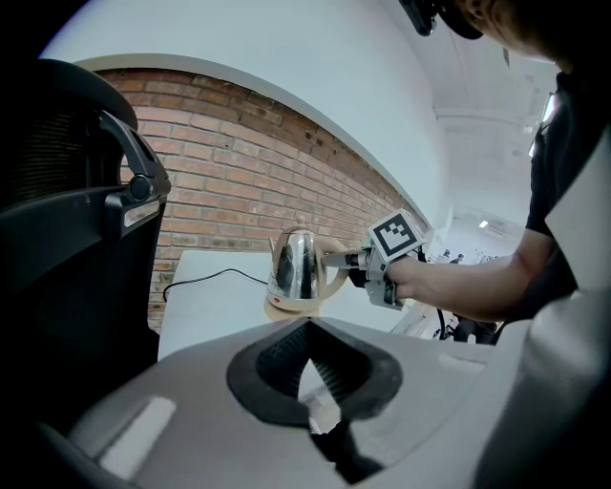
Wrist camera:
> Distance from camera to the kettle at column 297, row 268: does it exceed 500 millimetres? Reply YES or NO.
NO
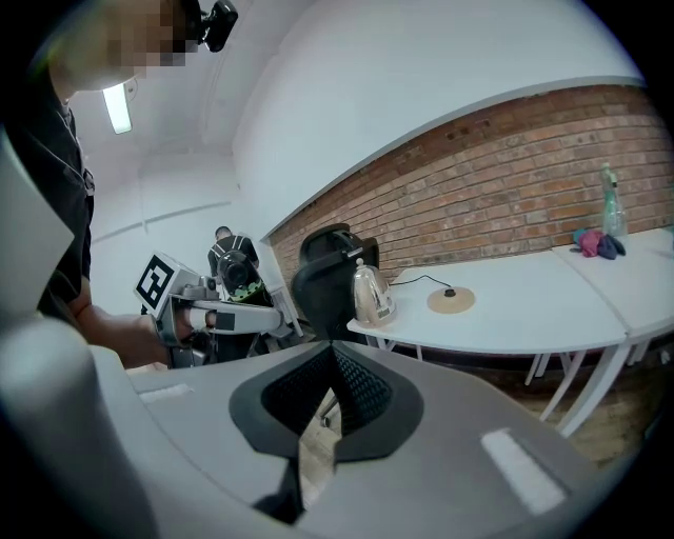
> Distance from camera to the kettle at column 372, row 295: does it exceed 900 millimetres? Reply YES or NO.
NO
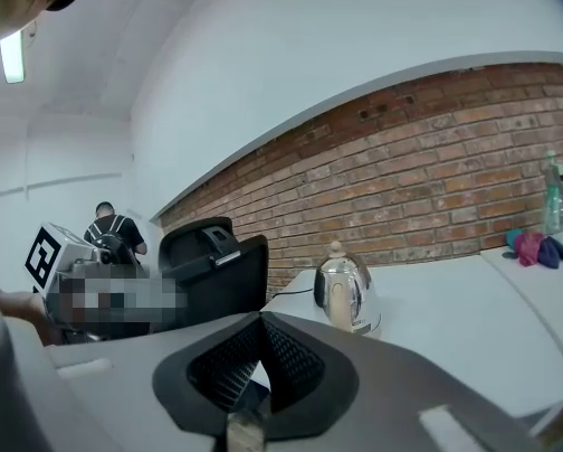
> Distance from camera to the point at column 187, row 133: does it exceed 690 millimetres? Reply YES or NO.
YES
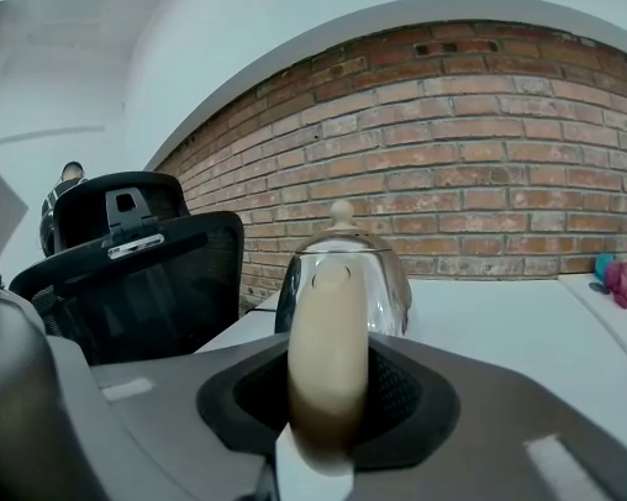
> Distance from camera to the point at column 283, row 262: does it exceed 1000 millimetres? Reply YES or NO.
NO
